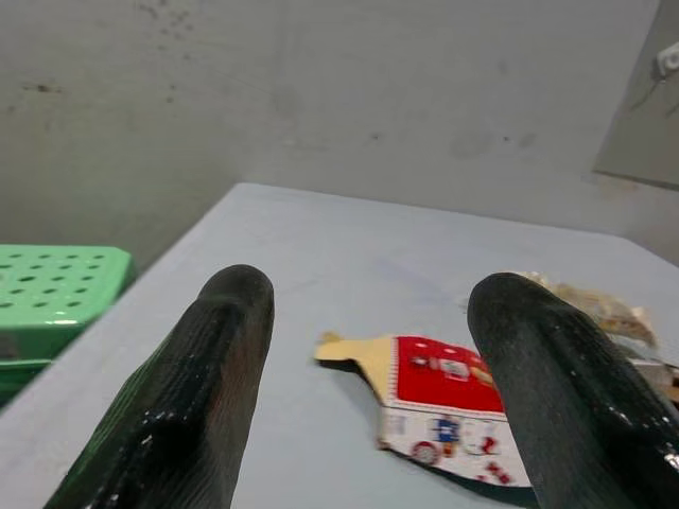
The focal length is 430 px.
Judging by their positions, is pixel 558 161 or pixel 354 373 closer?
pixel 354 373

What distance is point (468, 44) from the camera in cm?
83.2

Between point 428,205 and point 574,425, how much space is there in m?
0.863

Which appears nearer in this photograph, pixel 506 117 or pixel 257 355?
pixel 257 355

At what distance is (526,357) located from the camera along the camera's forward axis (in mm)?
77

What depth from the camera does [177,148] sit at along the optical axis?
2.771 ft

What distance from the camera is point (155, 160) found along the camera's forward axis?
2.781ft

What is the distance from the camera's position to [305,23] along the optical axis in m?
0.809

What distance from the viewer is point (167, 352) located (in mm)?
65

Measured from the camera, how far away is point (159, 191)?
86.6 centimetres

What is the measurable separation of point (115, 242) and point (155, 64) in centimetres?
36.6

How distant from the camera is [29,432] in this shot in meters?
0.220

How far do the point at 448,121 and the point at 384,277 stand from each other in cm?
50.9

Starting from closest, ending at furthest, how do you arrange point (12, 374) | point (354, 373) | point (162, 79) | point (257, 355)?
1. point (257, 355)
2. point (354, 373)
3. point (12, 374)
4. point (162, 79)

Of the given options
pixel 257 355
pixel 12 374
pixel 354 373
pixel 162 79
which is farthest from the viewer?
pixel 162 79

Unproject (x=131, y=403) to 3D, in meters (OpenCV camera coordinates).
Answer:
(-0.029, 0.020, 0.058)

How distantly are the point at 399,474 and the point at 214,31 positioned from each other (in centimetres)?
82.5

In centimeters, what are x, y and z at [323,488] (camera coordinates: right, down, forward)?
(-1.0, 11.7, 21.3)

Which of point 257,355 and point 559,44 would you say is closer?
point 257,355

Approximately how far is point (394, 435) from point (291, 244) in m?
0.326

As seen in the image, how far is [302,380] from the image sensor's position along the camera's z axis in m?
0.288

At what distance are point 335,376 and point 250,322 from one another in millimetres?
230

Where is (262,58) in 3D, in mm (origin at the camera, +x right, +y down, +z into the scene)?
(-154, -370, 815)
